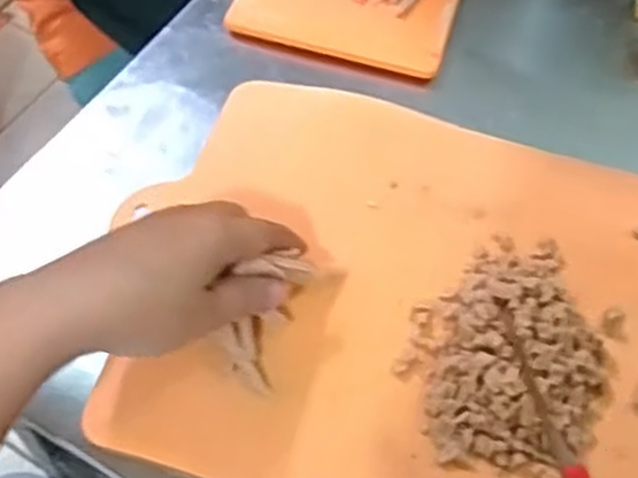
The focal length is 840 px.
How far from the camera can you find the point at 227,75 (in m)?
0.531

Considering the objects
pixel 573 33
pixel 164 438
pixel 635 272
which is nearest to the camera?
pixel 164 438

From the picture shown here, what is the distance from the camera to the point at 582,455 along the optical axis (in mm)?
413

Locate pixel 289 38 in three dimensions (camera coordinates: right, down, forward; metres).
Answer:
(-0.020, -0.133, 0.543)

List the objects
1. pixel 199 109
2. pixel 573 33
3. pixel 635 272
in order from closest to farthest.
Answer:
pixel 635 272
pixel 199 109
pixel 573 33

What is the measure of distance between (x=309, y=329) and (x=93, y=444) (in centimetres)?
11.8

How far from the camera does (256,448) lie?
0.406 metres

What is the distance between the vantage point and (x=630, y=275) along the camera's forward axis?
46.2 centimetres

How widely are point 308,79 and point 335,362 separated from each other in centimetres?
19.3

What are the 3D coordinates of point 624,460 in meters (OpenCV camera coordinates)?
(0.143, 0.103, 0.410)

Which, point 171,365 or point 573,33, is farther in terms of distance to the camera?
point 573,33

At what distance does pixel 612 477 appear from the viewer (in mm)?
409

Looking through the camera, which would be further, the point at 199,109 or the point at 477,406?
the point at 199,109

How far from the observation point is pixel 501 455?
403 millimetres

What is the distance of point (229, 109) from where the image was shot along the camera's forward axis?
516mm

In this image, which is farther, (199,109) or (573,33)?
(573,33)

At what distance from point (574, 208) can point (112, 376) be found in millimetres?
269

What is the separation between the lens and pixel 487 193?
0.486 m

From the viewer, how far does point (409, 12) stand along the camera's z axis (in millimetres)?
550

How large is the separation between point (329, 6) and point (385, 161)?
0.130 meters

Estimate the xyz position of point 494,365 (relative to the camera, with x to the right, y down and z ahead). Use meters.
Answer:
(0.084, 0.060, 0.412)

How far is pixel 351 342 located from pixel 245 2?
0.250 meters

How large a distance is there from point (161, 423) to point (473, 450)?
14.7 cm
